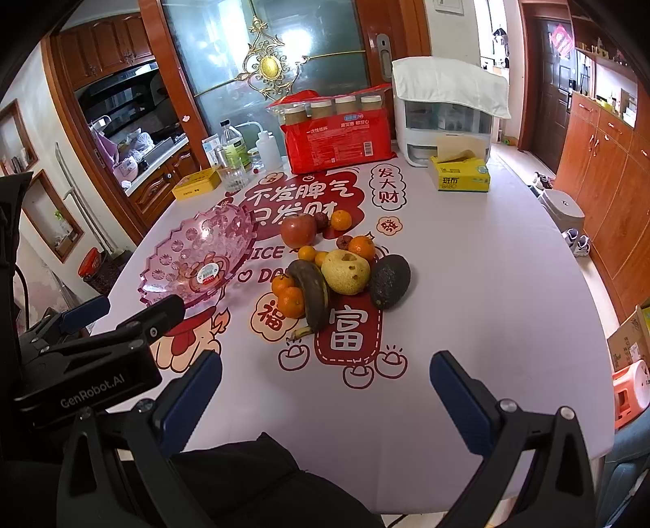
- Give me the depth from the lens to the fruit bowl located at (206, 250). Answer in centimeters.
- About 50.6 cm.
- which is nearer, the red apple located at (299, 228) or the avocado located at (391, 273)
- The avocado.
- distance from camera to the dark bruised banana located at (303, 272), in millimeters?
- About 359 mm.
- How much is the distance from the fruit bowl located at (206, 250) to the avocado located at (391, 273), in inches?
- About 15.8 in.
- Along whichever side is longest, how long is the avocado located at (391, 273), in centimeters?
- About 7.8 cm.
